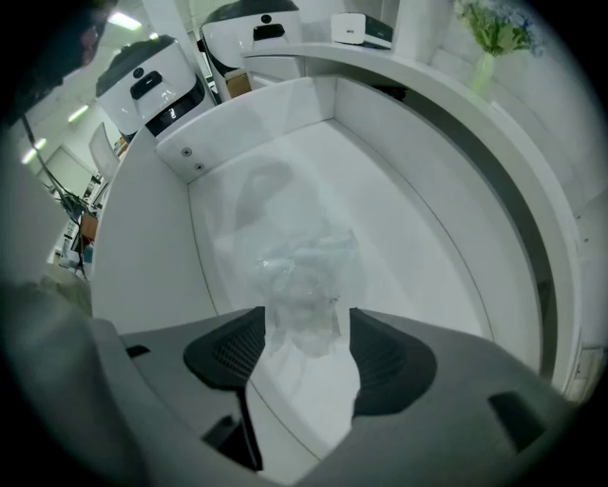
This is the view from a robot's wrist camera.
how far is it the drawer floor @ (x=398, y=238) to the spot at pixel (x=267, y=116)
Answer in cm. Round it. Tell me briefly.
24 centimeters or so.
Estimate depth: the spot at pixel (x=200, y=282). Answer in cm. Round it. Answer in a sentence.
The spot at pixel (x=200, y=282) sits about 13 centimeters away.
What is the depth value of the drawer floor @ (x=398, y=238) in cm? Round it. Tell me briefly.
About 14 centimeters from the camera.
